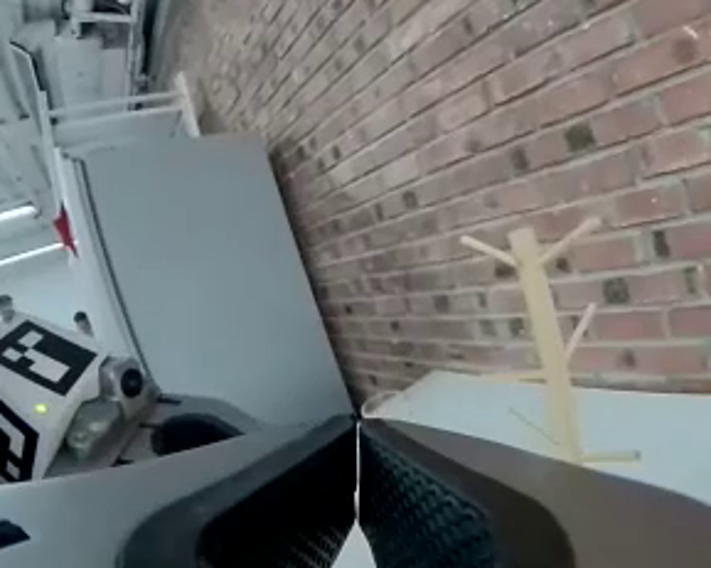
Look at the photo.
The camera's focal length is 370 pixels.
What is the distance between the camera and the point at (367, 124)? About 77.4 cm.
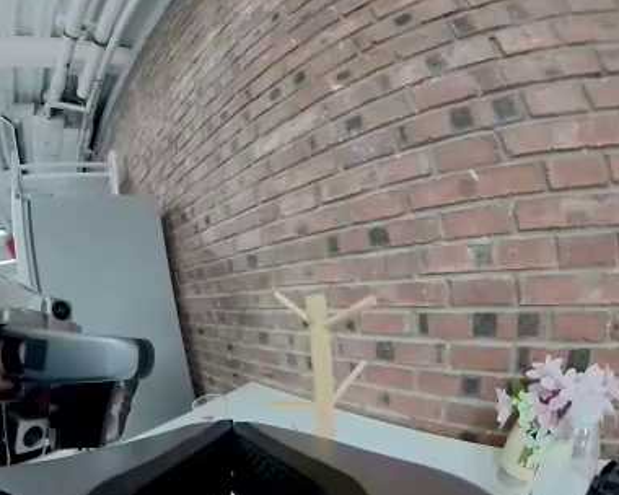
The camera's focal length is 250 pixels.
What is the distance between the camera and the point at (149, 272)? About 80.6 cm.
